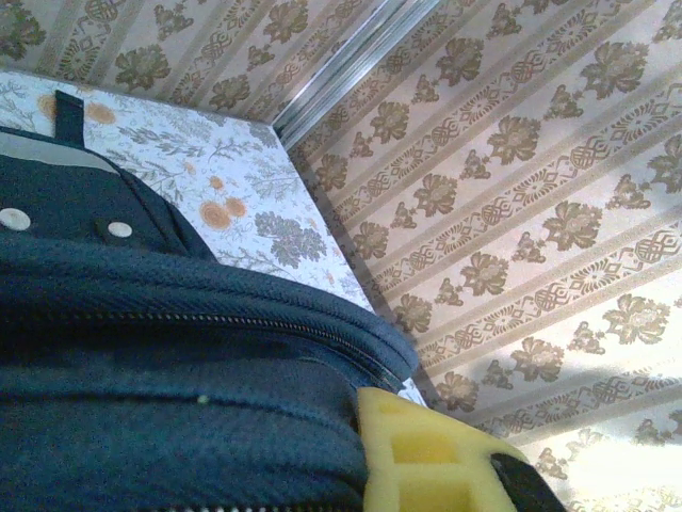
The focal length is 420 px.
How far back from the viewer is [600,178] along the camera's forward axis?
52.1cm

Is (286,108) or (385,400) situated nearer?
(385,400)

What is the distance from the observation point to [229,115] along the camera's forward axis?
66.7cm

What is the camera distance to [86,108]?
0.435 meters

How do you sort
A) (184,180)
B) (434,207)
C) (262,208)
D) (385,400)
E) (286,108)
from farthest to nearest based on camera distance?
(286,108) > (434,207) > (262,208) > (184,180) > (385,400)

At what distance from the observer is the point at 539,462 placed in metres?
0.597

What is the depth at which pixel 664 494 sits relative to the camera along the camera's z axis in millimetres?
520

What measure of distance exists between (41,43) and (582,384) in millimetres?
749

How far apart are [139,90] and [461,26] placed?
0.450 meters

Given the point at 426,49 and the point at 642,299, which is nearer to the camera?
the point at 642,299

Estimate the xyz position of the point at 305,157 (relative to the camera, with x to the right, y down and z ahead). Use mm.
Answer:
(-72, -182, 760)

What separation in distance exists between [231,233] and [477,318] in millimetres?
378

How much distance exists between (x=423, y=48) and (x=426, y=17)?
0.044m

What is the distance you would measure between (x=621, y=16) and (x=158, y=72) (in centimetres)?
56.8

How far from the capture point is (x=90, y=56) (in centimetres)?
44.9

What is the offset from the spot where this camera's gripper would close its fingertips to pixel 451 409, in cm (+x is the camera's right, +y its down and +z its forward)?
(16.9, 20.9, 56.8)

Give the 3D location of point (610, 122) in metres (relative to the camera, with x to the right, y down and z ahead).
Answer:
(0.329, -0.167, 0.509)

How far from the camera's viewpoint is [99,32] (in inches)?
17.01

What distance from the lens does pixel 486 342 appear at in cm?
62.0

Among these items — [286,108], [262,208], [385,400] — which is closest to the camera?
[385,400]

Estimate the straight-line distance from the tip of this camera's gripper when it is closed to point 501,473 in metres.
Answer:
0.041

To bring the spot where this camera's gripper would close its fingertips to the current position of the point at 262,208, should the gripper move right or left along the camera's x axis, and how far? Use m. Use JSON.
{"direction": "left", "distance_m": 0.114}

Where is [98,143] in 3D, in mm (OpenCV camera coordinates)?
(-253, -116, 423)

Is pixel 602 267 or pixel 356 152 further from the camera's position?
pixel 356 152

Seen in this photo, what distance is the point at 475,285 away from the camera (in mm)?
619

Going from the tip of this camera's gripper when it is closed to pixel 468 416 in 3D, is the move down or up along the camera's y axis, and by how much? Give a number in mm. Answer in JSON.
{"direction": "down", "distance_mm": 215}

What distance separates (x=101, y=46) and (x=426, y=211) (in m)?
0.468
